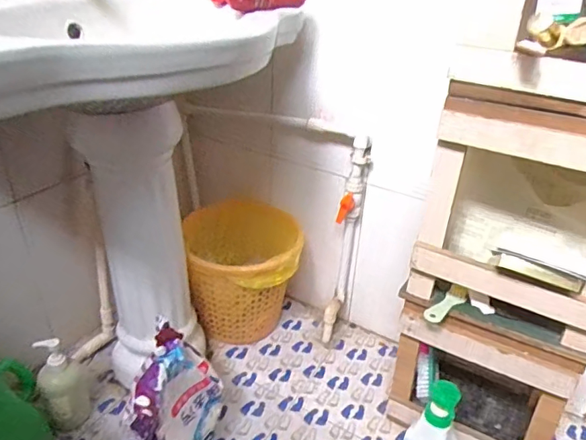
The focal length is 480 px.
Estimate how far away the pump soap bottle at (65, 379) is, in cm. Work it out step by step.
Edge pixels: (52, 338), (71, 430)
Physical size ≈ 17.4 cm
Size in the image = sqrt((71 - 52)^2 + (430 - 338)^2) = 94 px
Depth = focal length * physical size / size in the image = 480 * 17.4 / 94 = 88.9 cm
